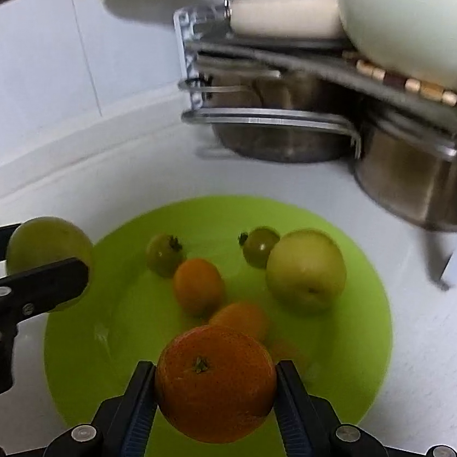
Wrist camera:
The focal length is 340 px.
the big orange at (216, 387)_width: 4 centimeters
